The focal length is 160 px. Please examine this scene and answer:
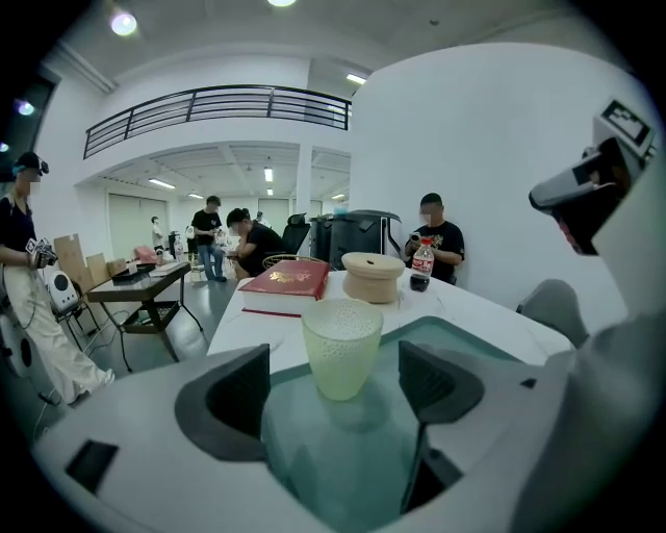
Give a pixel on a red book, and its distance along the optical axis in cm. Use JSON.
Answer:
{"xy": [286, 283], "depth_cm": 34.6}

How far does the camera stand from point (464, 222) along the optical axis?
1.032m

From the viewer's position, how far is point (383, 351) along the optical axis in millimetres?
226

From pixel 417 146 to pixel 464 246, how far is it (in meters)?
1.164

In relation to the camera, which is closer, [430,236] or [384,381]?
[384,381]

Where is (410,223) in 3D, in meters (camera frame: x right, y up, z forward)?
(0.847, 0.475, 1.574)

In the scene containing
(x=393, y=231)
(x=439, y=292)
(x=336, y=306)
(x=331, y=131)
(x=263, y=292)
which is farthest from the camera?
(x=331, y=131)

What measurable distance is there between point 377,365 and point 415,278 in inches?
12.80

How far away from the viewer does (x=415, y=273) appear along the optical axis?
44.0 cm

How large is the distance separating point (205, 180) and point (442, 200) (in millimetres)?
6066

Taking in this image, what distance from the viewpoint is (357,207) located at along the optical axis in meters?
2.584

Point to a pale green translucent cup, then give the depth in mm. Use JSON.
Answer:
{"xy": [341, 344], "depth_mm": 111}

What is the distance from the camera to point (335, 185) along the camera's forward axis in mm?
5157

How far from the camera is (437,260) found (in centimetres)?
108.9

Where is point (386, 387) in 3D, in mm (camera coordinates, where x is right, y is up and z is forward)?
(68, -152, 162)

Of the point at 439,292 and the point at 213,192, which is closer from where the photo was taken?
the point at 439,292

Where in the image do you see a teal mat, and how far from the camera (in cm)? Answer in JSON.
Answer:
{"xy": [463, 335], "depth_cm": 23.1}

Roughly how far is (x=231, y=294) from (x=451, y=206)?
280.2 centimetres

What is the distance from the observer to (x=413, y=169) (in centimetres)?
142.3

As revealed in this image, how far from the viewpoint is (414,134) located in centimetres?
130.4
